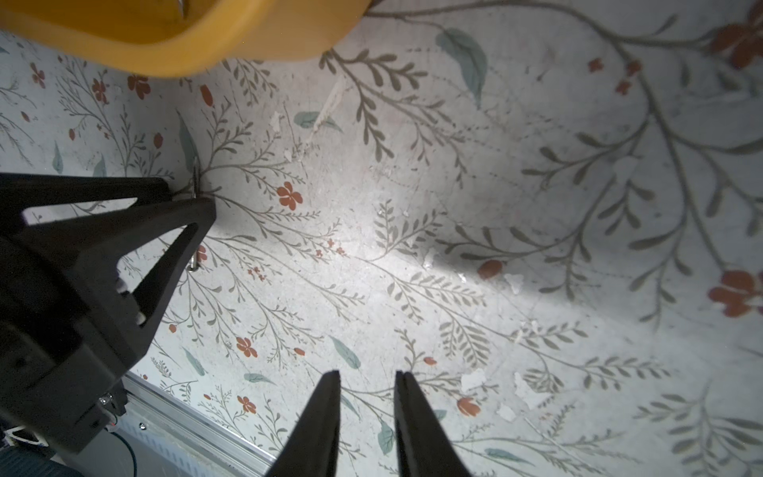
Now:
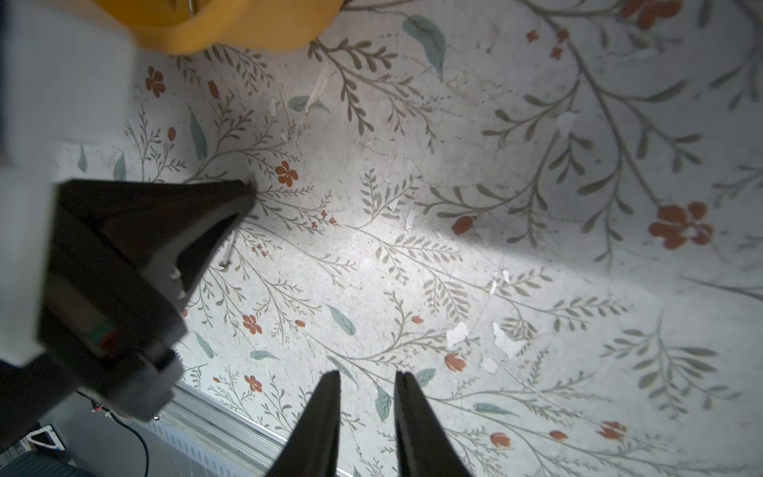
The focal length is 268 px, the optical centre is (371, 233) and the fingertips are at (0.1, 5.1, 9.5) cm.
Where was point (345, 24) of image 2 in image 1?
[366, 32]
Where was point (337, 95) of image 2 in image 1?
[352, 114]
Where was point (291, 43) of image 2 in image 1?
[302, 53]
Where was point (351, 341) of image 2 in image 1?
[355, 374]
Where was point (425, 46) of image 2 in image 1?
[462, 66]
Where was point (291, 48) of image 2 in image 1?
[300, 57]
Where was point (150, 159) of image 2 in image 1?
[133, 166]
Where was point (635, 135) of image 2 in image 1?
[707, 190]
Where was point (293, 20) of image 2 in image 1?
[307, 24]
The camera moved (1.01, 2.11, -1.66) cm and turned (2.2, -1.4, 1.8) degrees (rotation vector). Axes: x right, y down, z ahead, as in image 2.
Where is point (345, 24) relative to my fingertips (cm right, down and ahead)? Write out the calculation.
Match in image 1: (366, 32)
Lens distortion: small, but non-square pixels can throw off triangulation
Estimated depth ≈ 12.1 cm
Right of the camera ≈ -1.2 cm
Down from the camera ≈ -8.8 cm
From the fingertips = (right, down, depth) - fingertips = (-1.2, -8.8, 12.1) - (0.1, 5.1, 9.5) = (-1.3, -13.9, 2.6) cm
Would closing now pinch that exact spot? no
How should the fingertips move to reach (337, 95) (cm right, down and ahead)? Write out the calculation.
Match in image 1: (352, 114)
Lens distortion: small, but non-square pixels can throw off triangulation
Estimated depth ≈ 13.3 cm
Right of the camera ≈ -1.7 cm
Down from the camera ≈ -6.4 cm
From the fingertips = (right, down, depth) - fingertips = (-1.7, -6.4, 13.3) - (0.1, 5.1, 9.5) = (-1.8, -11.5, 3.8) cm
Would closing now pinch that exact spot? no
